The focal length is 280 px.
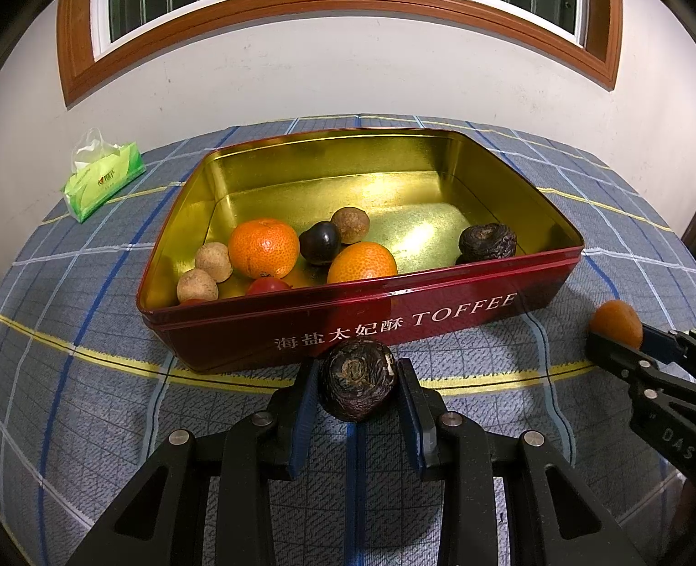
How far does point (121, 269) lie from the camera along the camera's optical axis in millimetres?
183

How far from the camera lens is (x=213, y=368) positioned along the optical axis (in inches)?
4.83

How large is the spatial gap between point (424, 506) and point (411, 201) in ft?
0.71

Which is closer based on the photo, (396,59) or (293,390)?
(293,390)

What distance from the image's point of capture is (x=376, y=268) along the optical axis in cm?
13.2

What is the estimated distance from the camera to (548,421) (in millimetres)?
102

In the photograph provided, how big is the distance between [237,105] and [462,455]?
67.4cm

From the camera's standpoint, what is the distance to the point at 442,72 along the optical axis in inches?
18.10

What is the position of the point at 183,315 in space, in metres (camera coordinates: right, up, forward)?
(-0.063, -0.012, 0.094)

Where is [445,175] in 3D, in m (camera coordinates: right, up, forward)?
(0.097, 0.109, 0.258)

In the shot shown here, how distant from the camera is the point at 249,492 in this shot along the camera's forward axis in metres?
0.05

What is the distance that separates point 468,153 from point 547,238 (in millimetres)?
117

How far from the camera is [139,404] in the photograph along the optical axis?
0.365 feet

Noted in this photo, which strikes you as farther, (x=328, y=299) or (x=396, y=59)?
(x=396, y=59)

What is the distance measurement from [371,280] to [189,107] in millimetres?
662

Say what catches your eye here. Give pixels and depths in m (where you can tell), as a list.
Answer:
- green tissue pack (103, 180)
- dark plum (321, 242): 0.160 m
- red fruit (267, 285)
- red toffee tin (445, 315): 0.126 m
- wrinkled dark fruit (487, 242): 0.156 m

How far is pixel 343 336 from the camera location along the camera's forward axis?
12.0 centimetres

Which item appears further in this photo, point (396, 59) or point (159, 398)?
point (396, 59)
